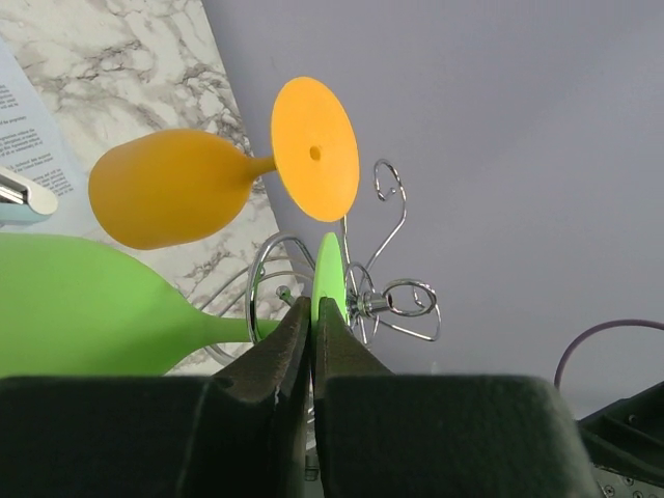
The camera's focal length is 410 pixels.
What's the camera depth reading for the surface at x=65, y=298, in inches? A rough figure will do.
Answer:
6 inches
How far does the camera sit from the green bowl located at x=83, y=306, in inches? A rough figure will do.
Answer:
6 inches
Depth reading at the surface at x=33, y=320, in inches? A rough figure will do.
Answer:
5 inches
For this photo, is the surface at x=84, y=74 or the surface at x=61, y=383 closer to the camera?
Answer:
the surface at x=61, y=383
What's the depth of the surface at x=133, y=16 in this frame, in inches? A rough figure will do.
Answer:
21 inches
